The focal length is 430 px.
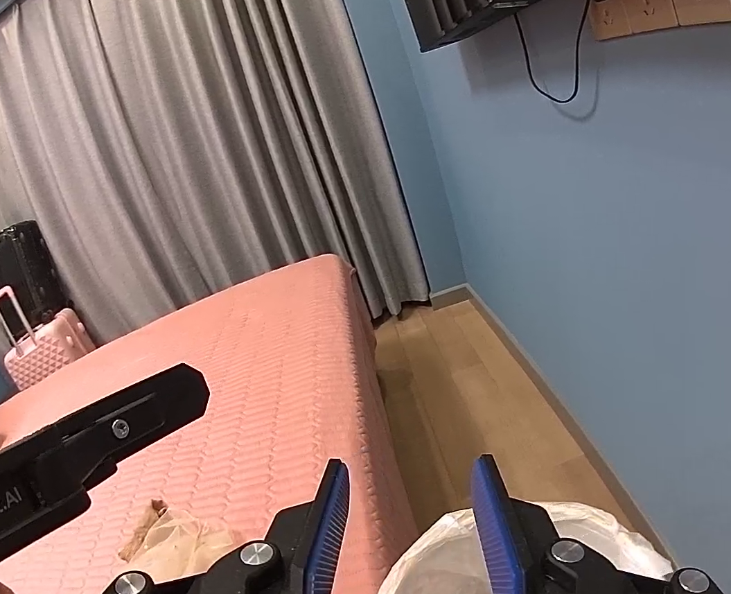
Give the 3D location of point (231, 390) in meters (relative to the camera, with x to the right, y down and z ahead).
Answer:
(-0.247, 0.163, 0.746)

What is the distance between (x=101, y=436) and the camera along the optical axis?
93 millimetres

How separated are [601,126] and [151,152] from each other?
1616 mm

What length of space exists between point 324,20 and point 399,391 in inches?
56.79

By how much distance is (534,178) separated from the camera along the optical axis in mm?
836

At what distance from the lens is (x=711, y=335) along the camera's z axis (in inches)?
16.55

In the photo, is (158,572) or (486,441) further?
(486,441)

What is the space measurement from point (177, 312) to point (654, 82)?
1.400m

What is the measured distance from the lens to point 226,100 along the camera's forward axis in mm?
1482

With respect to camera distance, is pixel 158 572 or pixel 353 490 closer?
pixel 158 572

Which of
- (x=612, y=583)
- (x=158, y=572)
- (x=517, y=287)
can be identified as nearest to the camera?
(x=612, y=583)

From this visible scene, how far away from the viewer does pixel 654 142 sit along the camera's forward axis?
43.2cm

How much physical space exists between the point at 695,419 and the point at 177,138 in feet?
5.917

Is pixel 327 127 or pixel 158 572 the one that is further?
pixel 327 127

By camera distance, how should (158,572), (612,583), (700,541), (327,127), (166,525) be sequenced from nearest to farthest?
(612,583) < (158,572) < (166,525) < (700,541) < (327,127)

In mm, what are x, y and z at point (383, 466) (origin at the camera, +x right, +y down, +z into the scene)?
(22, 224, 538)

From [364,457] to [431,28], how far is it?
860mm

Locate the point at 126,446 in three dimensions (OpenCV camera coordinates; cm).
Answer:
(-6.7, 3.8, 10.0)

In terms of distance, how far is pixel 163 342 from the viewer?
1.136m

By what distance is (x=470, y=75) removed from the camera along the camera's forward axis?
0.959 meters

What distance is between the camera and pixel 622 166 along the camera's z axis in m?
0.522

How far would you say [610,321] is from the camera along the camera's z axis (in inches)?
27.53

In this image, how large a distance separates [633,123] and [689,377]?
14.58 inches
